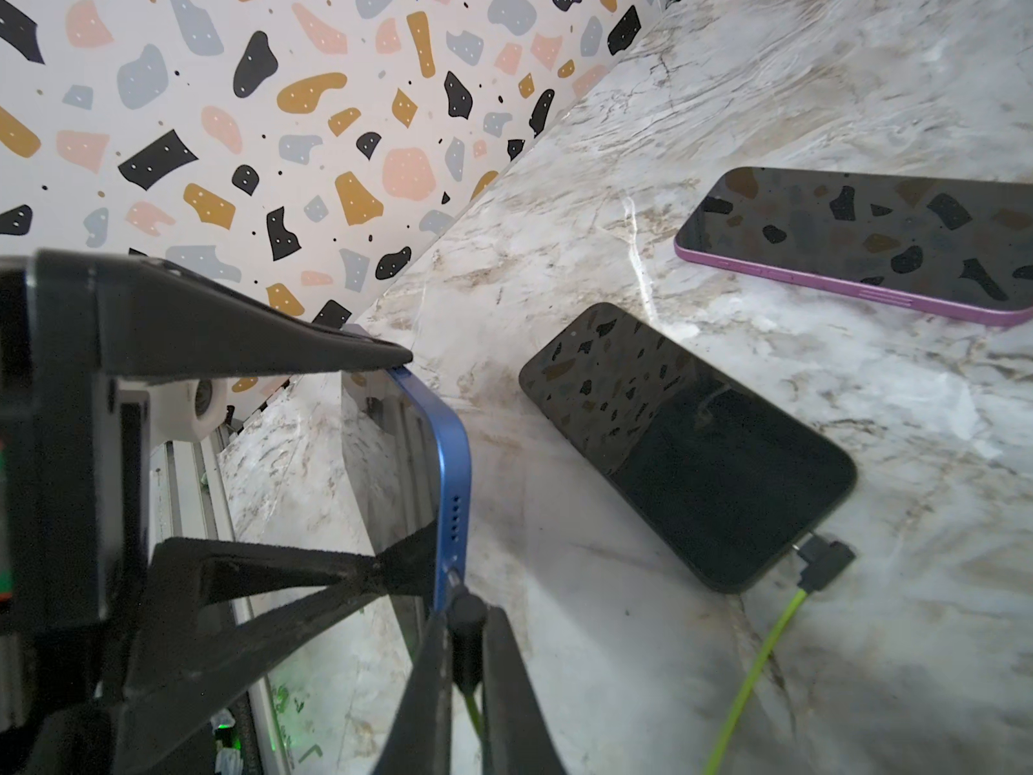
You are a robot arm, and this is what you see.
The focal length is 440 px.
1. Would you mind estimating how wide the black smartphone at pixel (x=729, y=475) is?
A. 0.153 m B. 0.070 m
B. 0.070 m
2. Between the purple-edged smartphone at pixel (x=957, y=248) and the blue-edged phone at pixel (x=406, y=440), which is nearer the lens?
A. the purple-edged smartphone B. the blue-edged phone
B. the blue-edged phone
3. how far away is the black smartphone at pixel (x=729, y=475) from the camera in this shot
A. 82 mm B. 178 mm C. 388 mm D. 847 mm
B. 178 mm
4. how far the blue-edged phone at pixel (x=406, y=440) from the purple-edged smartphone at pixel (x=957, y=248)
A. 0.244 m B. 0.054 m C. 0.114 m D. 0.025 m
A. 0.244 m
